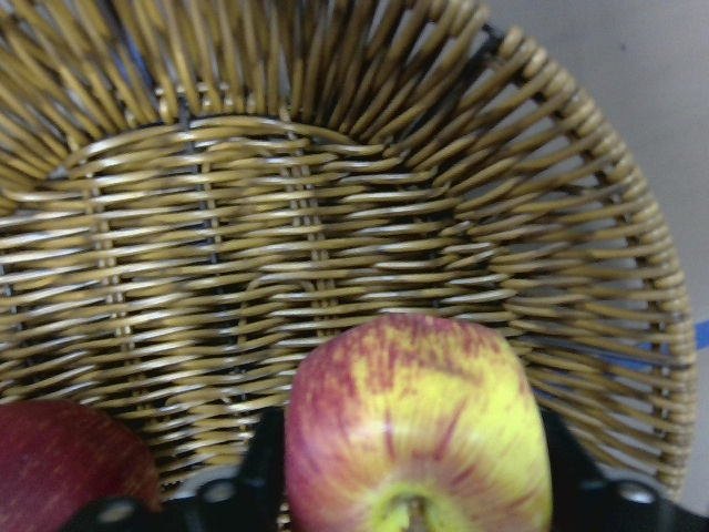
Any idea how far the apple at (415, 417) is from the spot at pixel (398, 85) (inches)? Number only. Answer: 3.3
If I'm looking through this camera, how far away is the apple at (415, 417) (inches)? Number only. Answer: 4.2
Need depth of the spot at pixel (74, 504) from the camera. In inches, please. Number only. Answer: 4.9
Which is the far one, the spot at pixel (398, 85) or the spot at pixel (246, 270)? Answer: spot at pixel (246, 270)
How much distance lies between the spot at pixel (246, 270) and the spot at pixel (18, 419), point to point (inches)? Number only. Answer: 2.8
